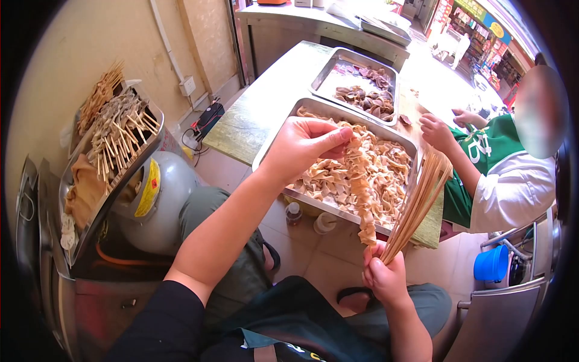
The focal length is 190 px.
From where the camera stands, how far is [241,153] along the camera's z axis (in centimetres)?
40.7

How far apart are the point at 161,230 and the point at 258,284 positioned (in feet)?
0.87

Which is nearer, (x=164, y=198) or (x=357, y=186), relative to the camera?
(x=357, y=186)

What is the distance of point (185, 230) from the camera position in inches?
13.50

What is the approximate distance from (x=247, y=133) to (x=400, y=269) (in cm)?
42.8

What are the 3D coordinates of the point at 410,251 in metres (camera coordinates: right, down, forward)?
(0.711, 0.422, 0.834)

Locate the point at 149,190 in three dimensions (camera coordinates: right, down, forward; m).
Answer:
(-0.305, 0.029, 0.327)

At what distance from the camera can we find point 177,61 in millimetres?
701

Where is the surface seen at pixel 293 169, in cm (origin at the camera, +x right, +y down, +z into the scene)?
(0.9, -1.2, 25.0)

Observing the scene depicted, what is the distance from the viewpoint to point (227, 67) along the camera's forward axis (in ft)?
3.43

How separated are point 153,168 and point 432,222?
2.261 ft

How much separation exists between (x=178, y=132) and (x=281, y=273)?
896mm

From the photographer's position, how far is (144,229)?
34.1 centimetres

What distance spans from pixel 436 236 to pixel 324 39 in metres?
0.96

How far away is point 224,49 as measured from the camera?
90.4cm

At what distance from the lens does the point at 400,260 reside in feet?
0.79

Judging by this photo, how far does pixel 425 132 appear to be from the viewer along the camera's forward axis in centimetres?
39.4

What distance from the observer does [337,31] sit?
60.8cm

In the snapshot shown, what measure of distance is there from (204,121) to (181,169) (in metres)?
0.61
